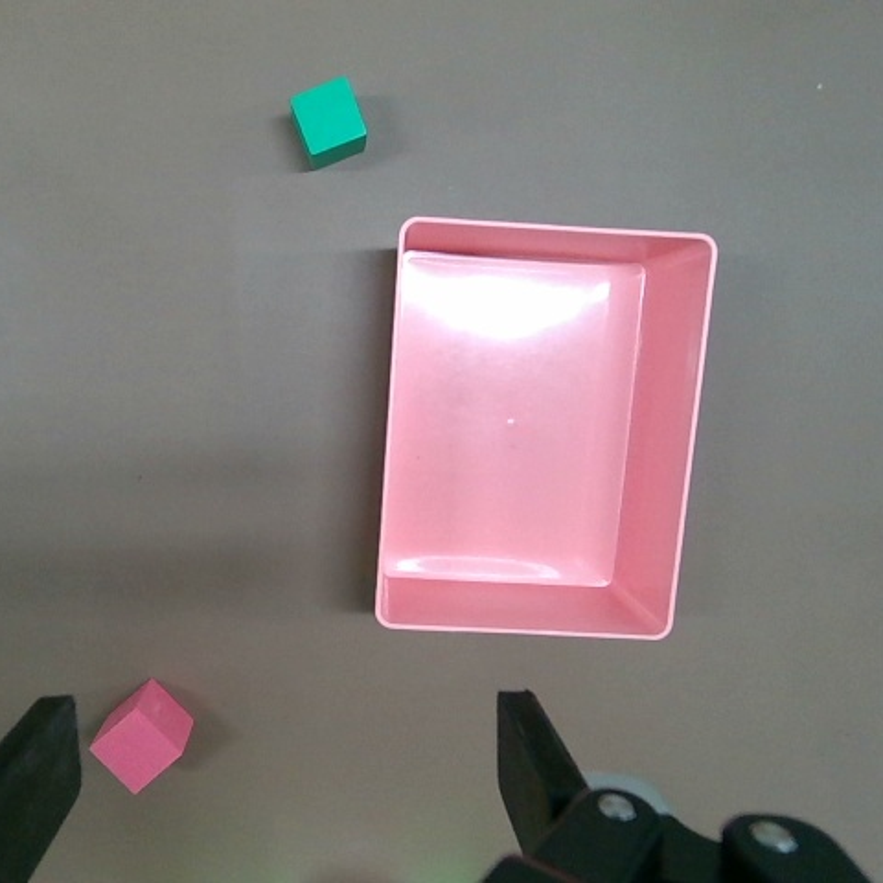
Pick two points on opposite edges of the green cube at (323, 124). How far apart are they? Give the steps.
Actual size ≈ 5.1 cm
Opposite edges: (299, 134), (359, 111)
Apparent size = √((359 - 299)² + (134 - 111)²) = 64 px
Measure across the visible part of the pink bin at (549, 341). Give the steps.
Actual size ≈ 25.0 cm
Opposite edges: (389, 420), (692, 440)
Apparent size = √((692 - 389)² + (440 - 420)²) = 304 px
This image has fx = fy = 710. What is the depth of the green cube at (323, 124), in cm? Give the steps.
Depth = focal length × actual size / apparent size = 710 × 5.1 / 64 = 56.6 cm
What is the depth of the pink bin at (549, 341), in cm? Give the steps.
Depth = focal length × actual size / apparent size = 710 × 25.0 / 304 = 58.4 cm
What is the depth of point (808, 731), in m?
0.691
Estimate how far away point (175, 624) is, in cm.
67.6
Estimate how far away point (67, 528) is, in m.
0.662
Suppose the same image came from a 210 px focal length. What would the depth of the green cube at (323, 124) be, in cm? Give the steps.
Depth = focal length × actual size / apparent size = 210 × 5.1 / 64 = 16.7 cm
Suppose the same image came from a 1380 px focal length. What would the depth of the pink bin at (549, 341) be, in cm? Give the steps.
Depth = focal length × actual size / apparent size = 1380 × 25.0 / 304 = 113.5 cm
